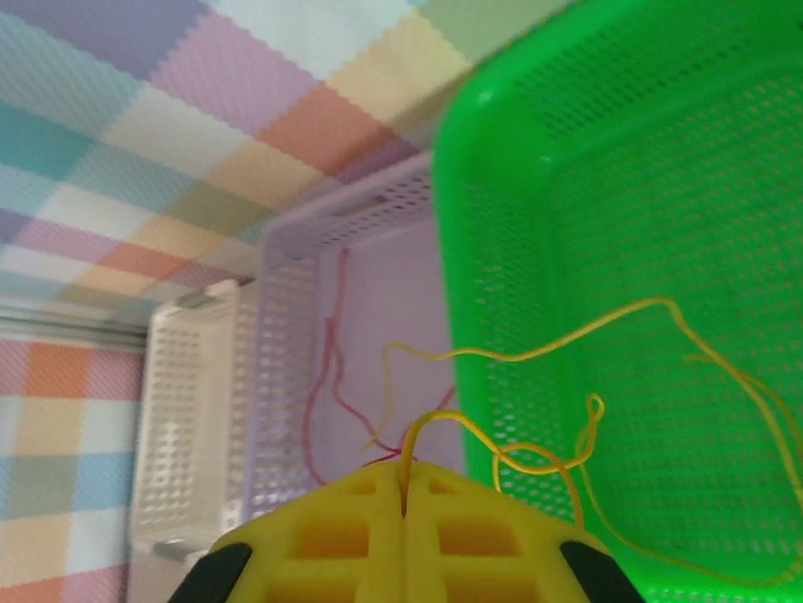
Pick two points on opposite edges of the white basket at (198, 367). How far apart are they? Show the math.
Physical span ≈ 29.6 cm
Edges: (182, 561), (207, 287)
Span in the image = √((207 − 182)² + (561 − 287)²) = 275 px
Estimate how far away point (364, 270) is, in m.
0.523
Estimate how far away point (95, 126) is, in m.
0.382
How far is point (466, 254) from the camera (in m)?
0.333
